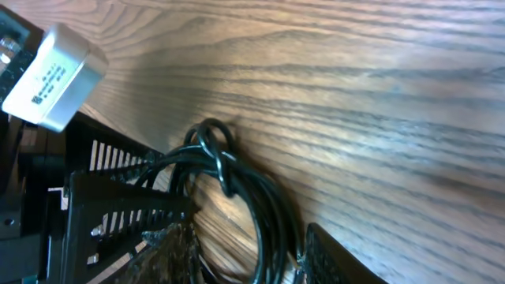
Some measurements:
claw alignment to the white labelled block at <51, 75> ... Left by 88 mm and up by 51 mm.
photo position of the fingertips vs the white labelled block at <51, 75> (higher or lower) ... Lower.
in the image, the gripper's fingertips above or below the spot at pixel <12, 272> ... Above.
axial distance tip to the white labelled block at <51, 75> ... 42 mm.
